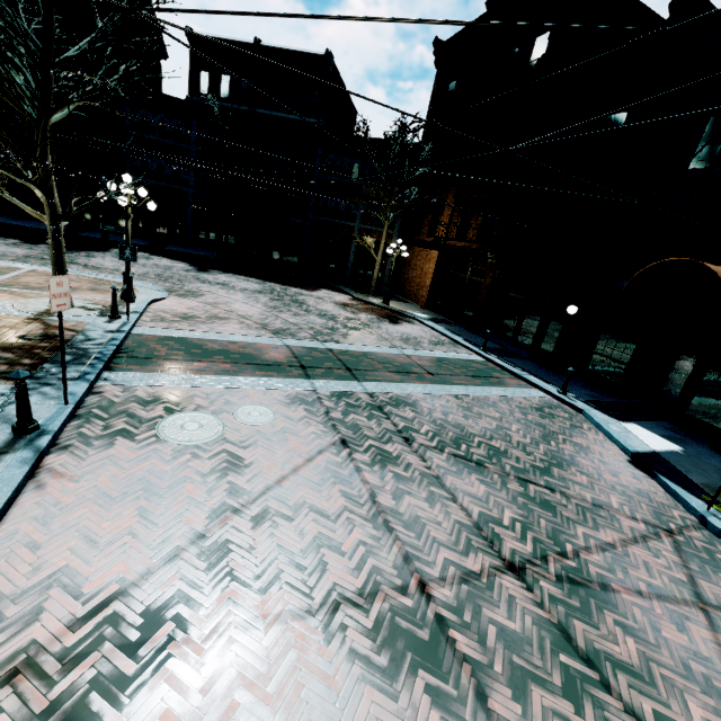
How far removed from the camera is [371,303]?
68.5ft

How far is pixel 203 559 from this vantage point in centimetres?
378

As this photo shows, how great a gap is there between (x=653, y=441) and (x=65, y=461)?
1211cm

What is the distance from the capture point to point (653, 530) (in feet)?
19.1

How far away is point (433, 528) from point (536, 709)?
198 centimetres

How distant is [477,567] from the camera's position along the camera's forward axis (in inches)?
173

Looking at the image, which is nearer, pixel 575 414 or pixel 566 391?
pixel 575 414

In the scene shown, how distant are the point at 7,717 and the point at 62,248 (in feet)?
33.0

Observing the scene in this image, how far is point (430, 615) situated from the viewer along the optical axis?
369cm

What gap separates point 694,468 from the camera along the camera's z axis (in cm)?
805

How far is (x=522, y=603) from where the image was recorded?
404 cm

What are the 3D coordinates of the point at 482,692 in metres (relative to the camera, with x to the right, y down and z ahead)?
(1.06, 2.88, 3.12)

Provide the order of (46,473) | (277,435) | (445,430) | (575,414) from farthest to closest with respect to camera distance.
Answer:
(575,414) > (445,430) > (277,435) > (46,473)

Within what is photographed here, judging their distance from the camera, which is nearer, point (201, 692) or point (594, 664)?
point (201, 692)

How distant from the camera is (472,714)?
2955mm

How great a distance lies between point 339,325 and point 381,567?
36.9 feet

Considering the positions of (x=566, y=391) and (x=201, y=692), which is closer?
(x=201, y=692)

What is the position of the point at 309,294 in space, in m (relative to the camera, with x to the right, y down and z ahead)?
(-2.86, -3.67, 20.09)

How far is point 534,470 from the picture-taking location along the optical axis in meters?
6.86

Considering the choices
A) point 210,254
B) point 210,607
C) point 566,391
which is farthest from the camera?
point 210,254

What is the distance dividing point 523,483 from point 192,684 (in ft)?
18.0

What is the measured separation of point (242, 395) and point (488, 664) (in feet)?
18.9

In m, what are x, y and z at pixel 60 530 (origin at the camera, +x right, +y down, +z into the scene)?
(-3.14, 1.77, 3.77)
